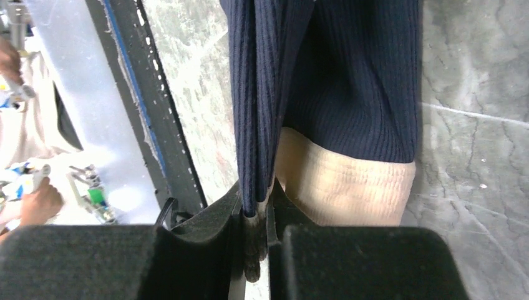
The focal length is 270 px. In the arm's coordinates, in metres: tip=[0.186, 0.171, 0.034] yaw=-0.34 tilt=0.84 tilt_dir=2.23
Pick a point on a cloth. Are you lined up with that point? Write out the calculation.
Cloth: at (325, 54)
Going straight down, the gripper lands at: (290, 164)
Gap right in the picture: about 0.023 m
Gap up in the picture: about 0.067 m
Picture right, in the arm's axes = (cos(yaw), sin(yaw)) = (cos(-0.34), sin(-0.34)) = (0.943, -0.333)
Picture up, in the arm's axes = (-sin(yaw), cos(yaw)) = (0.333, 0.943)
Move = gap right * picture right + gap up * picture up = 0.023 * (0.943, -0.333) + 0.067 * (0.333, 0.943) = (0.044, 0.056) m
New position = tip + move = (0.186, 0.171) + (0.044, 0.056) = (0.230, 0.227) m
Length of the move = sqrt(0.044^2 + 0.056^2) = 0.071 m
Lined up (within 0.02 m)? 0.071 >= 0.02, so no
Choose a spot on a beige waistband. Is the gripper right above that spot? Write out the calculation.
Beige waistband: at (349, 192)
Going straight down, the gripper lands at: (290, 164)
Gap right in the picture: about 0.047 m
Gap up in the picture: about 0.010 m (measured parallel to the ground, though from here the point appears below the landing spot)
Picture right, in the arm's axes = (cos(yaw), sin(yaw)) = (cos(-0.34), sin(-0.34)) = (0.943, -0.333)
Picture up, in the arm's axes = (-sin(yaw), cos(yaw)) = (0.333, 0.943)
Move = gap right * picture right + gap up * picture up = 0.047 * (0.943, -0.333) + 0.010 * (0.333, 0.943) = (0.048, -0.006) m
New position = tip + move = (0.186, 0.171) + (0.048, -0.006) = (0.234, 0.165) m
Length of the move = sqrt(0.048^2 + (-0.006)^2) = 0.048 m
Lined up (within 0.02 m)? 0.048 >= 0.02, so no
